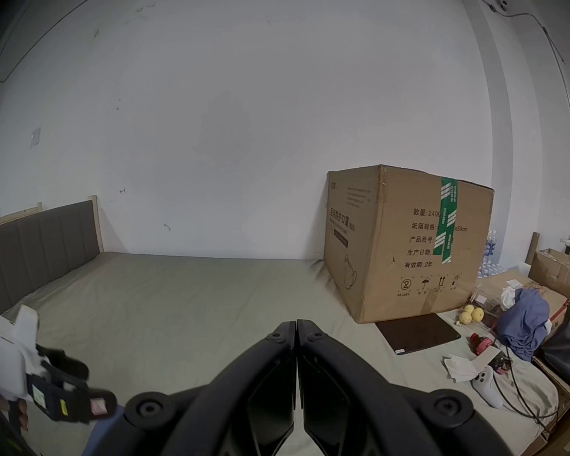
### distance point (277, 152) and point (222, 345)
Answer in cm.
about 92 cm

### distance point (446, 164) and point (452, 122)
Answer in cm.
about 32 cm

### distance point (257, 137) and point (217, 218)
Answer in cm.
about 49 cm

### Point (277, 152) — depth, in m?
about 1.06 m

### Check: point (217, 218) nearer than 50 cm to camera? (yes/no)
no

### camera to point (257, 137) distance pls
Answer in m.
about 1.04 m

